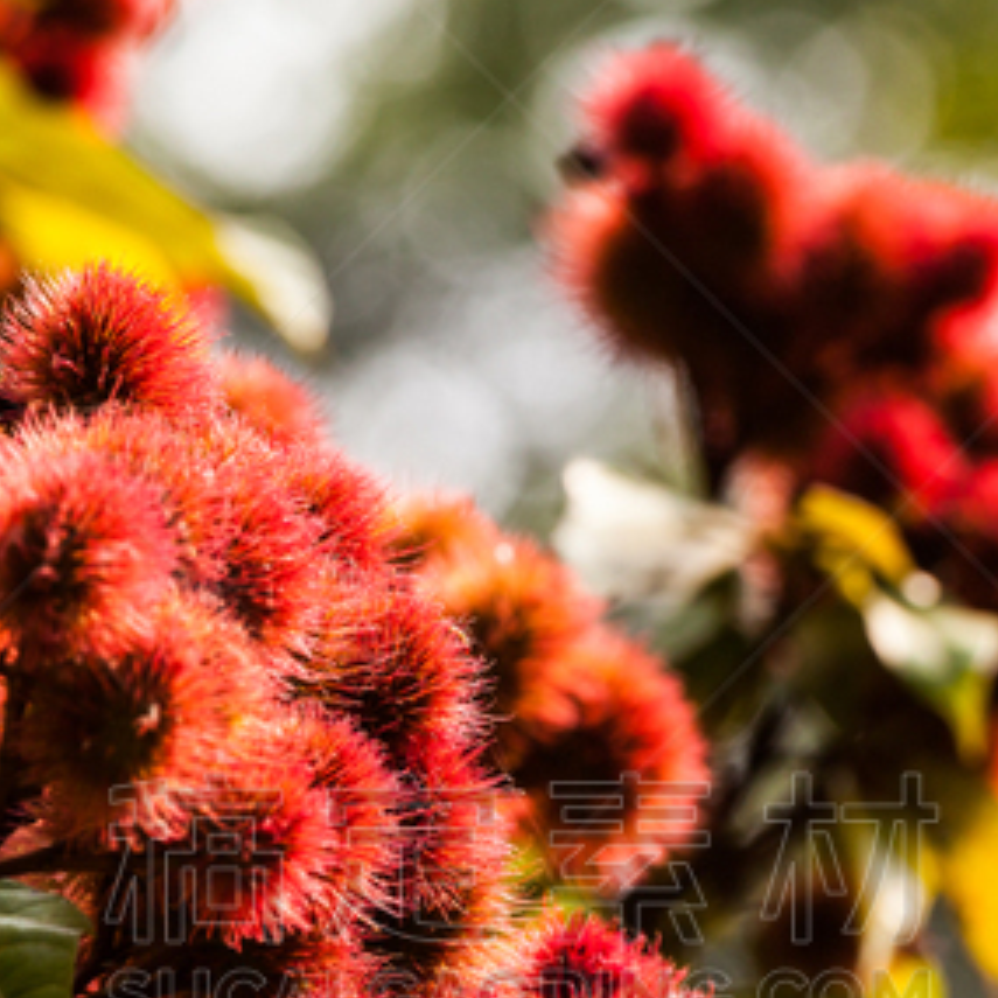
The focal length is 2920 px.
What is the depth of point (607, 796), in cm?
60.7
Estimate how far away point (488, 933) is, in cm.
47.6
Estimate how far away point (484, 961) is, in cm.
47.8
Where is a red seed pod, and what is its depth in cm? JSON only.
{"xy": [271, 842], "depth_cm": 41.3}
